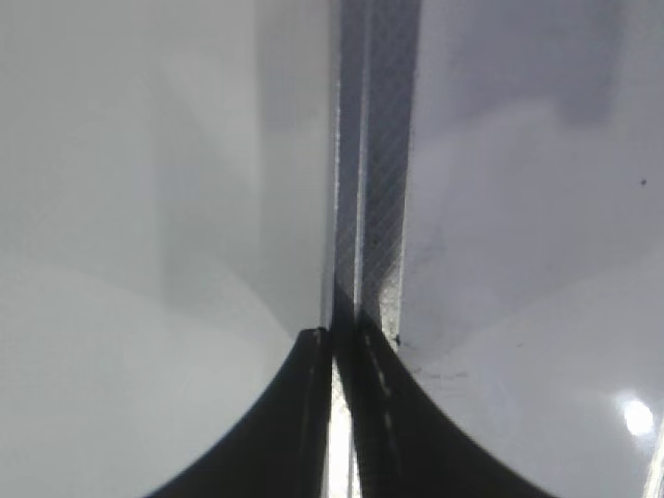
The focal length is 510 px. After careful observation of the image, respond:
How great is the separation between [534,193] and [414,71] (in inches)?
1.58

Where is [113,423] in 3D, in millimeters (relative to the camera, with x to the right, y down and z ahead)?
(-54, 47, 127)

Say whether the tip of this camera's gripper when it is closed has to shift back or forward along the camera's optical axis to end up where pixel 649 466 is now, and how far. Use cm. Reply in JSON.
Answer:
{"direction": "forward", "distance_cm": 2.4}

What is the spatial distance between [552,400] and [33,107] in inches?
5.40

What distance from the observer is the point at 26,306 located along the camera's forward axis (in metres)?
0.116

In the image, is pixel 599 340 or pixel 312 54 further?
pixel 599 340

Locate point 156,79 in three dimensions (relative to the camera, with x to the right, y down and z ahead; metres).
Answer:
(-0.036, -0.031, 0.103)

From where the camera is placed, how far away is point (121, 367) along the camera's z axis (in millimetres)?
123

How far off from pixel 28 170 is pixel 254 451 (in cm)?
7.7

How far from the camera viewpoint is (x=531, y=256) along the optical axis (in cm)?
12.1

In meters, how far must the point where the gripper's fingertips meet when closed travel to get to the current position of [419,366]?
0.019

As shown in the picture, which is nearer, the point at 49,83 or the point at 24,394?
the point at 49,83

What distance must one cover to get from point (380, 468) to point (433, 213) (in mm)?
57

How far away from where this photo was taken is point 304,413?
3.20 inches

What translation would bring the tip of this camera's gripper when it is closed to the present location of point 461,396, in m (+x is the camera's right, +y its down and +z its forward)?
(0.029, 0.005, 0.007)

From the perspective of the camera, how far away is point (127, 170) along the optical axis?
0.109 meters

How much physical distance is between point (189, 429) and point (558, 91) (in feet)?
0.385

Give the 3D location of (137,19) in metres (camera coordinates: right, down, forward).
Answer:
(-0.038, -0.041, 0.100)

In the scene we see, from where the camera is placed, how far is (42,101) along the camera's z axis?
0.103 metres

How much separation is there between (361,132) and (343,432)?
0.070 m

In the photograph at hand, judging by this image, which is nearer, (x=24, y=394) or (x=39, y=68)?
(x=39, y=68)

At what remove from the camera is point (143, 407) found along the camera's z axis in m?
0.127

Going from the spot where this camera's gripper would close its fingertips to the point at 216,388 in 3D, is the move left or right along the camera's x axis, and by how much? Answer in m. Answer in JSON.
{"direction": "left", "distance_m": 0.031}

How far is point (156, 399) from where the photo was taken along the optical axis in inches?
4.97

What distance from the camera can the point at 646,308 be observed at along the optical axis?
12.8 cm
